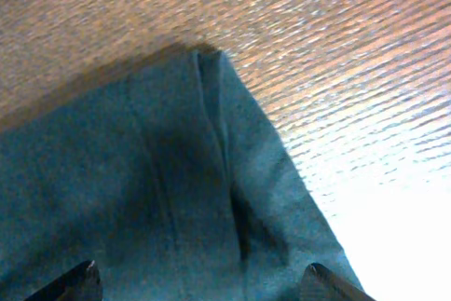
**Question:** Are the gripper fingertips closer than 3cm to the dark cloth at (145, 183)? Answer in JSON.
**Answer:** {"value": false}

